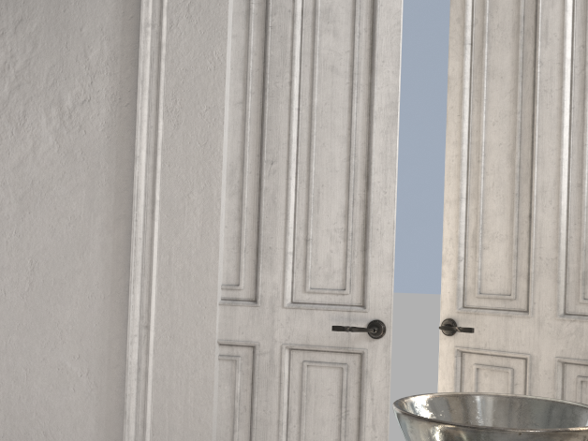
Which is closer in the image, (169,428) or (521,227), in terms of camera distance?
(521,227)

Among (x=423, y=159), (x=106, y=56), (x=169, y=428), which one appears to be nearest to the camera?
(x=169, y=428)

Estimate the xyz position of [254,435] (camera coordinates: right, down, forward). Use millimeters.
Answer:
(-171, 930, 3580)

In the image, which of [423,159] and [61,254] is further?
[423,159]

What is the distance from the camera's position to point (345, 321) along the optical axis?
347 cm

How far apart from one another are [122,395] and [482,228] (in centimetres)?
179

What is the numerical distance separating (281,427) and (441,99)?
41278 mm

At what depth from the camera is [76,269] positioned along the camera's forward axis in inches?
155

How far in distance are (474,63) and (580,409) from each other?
342 centimetres

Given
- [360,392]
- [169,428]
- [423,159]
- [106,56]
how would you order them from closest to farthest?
1. [360,392]
2. [169,428]
3. [106,56]
4. [423,159]

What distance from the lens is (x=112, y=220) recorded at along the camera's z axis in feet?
12.8

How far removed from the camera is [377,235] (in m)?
3.44

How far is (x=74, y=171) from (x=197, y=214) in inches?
26.6

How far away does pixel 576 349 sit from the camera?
10.6 feet

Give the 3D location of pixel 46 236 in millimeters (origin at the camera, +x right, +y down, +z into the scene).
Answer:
(-1163, 77, 4018)

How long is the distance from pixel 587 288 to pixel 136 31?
7.57ft

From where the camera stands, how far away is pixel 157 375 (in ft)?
12.3

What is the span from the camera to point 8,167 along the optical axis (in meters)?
4.12

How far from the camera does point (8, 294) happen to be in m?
4.07

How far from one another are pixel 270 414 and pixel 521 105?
171cm

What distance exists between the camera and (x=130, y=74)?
154 inches

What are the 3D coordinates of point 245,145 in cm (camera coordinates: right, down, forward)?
(-21, -33, 370)

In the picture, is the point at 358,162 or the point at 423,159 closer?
the point at 358,162
